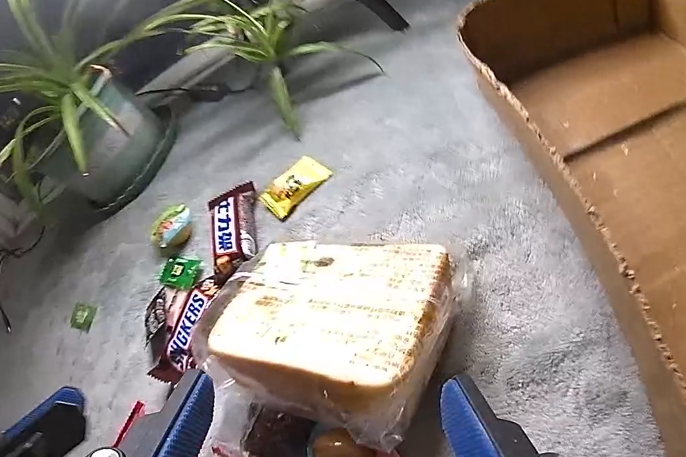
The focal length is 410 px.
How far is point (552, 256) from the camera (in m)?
0.18
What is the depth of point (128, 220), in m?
0.40
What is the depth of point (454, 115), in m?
0.25
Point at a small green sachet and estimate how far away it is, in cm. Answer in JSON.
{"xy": [84, 312], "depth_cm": 37.2}
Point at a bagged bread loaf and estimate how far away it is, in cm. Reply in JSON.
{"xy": [333, 318], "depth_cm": 17.2}
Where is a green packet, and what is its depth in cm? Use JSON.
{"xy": [179, 269], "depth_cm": 30.8}
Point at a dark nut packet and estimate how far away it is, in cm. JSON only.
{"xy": [272, 439], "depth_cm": 19.1}
